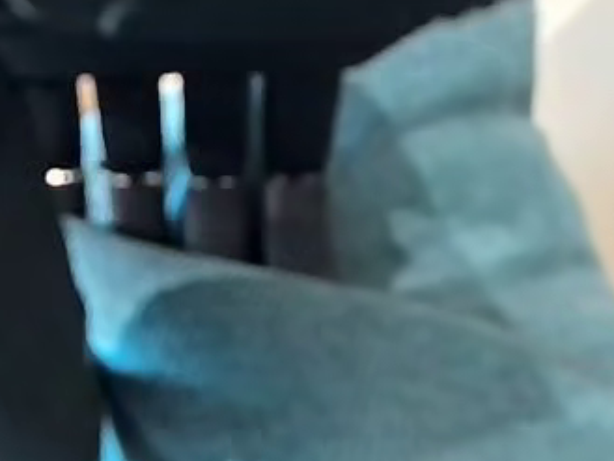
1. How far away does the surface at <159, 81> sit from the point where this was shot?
106 mm.
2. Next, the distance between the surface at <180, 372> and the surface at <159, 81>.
55 mm.
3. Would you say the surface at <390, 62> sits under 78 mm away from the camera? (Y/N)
N.
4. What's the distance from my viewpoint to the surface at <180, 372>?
101 mm.
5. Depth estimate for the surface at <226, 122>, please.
113 mm.
